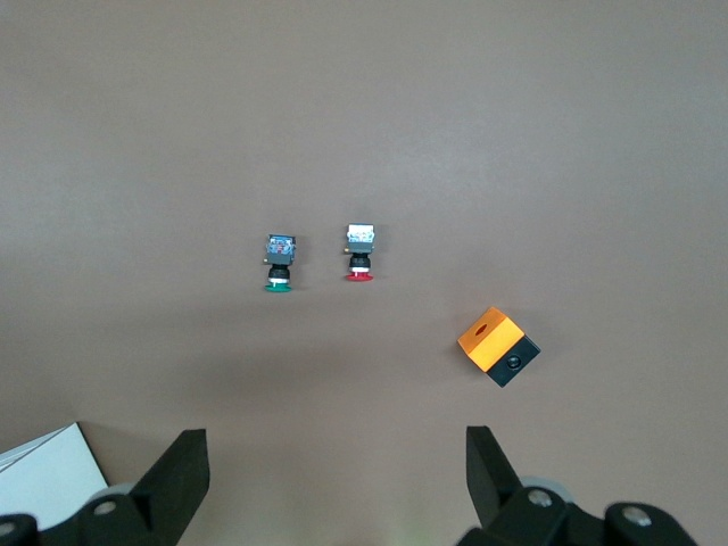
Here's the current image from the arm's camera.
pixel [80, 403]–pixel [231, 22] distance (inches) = 23.6
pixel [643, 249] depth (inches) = 24.7
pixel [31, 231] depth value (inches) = 25.0
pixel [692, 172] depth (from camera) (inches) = 24.1
